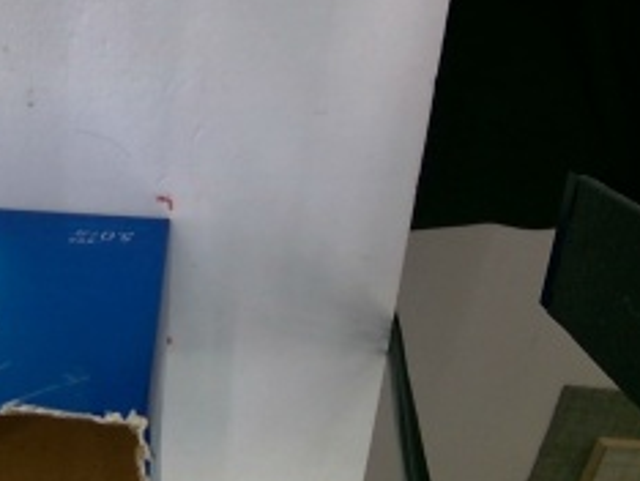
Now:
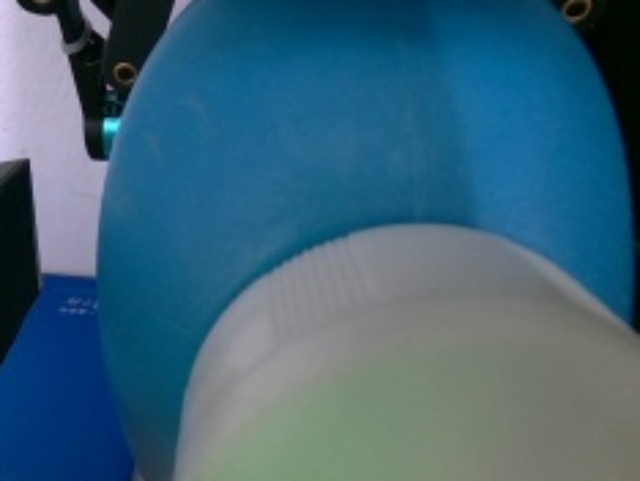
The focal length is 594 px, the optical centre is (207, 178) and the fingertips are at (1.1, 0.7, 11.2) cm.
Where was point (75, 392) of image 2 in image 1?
[93, 304]
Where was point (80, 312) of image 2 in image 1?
[91, 242]
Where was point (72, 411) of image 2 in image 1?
[92, 318]
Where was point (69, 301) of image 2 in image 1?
[78, 233]
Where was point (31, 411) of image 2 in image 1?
[53, 319]
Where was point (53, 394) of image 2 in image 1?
[72, 306]
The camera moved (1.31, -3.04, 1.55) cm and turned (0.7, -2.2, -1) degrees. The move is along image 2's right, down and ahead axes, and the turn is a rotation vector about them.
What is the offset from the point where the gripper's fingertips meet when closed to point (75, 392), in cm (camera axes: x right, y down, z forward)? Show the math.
Same point in image 1: (93, 304)
Lens distortion: small
Corrected for the turn = (93, 304) rotated by (-0.7, 2.2, 1) degrees = (114, 309)
Shift in y = 309 - 392 = -83 px
Pixels from centre = 309 - 178 = 131 px
Depth = (focal length * move down - pixels from centre * move ahead) / shift = (594 * (-3.04) - 131 * 1.55) / (-83) = (-1805.76 - 203.05) / (-83) = -2008.81 / (-83) = 24.2 cm
Right of the camera = (x - centre x) * depth / focal length = (75 - 207) * 24.2 / 594 = -5.4 cm
Down from the camera = (y - centre y) * depth / focal length = (392 - 178) * 24.2 / 594 = 8.7 cm
From the fingertips = (right, down, depth) - fingertips = (-5.4, 8.7, 24.2) - (1.1, 0.7, 11.2) = (-6.5, 8.0, 13.0) cm
Between the fingers? no
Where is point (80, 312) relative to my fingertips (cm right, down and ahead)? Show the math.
Same point in image 1: (91, 242)
Lens distortion: small
Corrected for the turn = (91, 242) rotated by (-0.7, 2.2, 1) degrees = (113, 247)
Shift in y = 247 - 312 = -65 px
Pixels from centre = 247 - 178 = 69 px
Depth = (focal length * move down - pixels from centre * move ahead) / shift = (594 * (-3.04) - 69 * 1.55) / (-65) = (-1805.76 - 106.95) / (-65) = -1912.71 / (-65) = 29.4 cm
Right of the camera = (x - centre x) * depth / focal length = (80 - 207) * 29.4 / 594 = -6.3 cm
Down from the camera = (y - centre y) * depth / focal length = (312 - 178) * 29.4 / 594 = 6.6 cm
From the fingertips = (right, down, depth) - fingertips = (-6.3, 6.6, 29.4) - (1.1, 0.7, 11.2) = (-7.4, 5.9, 18.2) cm
Between the fingers? no
